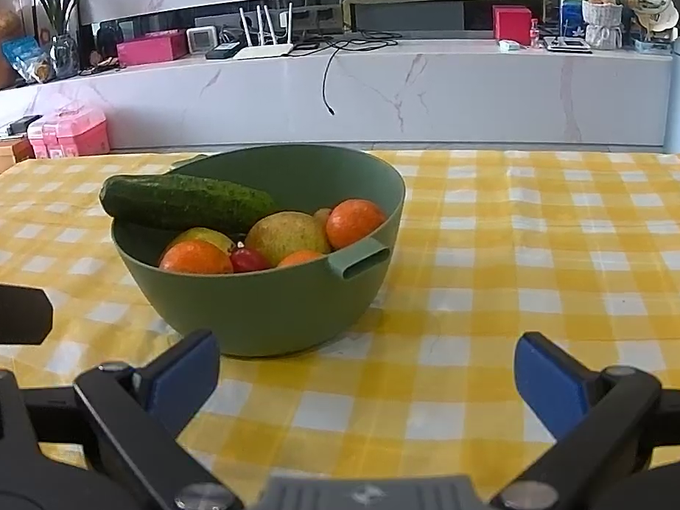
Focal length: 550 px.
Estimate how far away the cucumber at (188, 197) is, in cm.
38.7
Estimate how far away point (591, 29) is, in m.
1.70
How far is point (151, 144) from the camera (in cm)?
198.0
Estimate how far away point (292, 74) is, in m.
1.78
